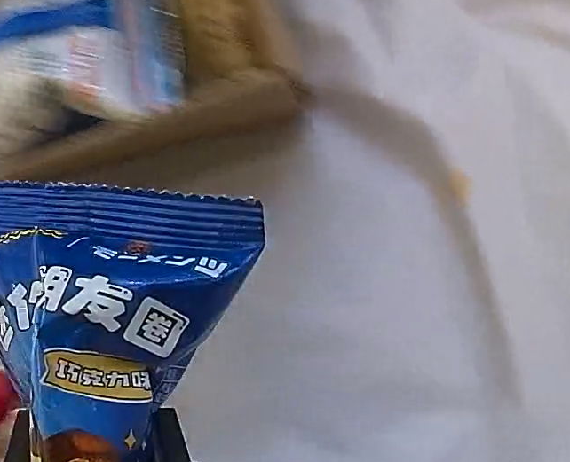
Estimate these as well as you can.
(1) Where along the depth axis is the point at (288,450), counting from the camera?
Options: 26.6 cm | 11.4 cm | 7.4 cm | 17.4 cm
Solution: 17.4 cm
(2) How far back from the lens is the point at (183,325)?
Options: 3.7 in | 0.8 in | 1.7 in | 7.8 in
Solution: 3.7 in
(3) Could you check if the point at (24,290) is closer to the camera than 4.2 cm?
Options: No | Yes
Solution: No
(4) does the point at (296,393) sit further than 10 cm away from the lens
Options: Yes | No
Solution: Yes
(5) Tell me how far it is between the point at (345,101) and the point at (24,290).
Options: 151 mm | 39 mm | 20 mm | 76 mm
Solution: 151 mm
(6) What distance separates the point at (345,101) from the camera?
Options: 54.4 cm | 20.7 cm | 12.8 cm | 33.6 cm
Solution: 20.7 cm
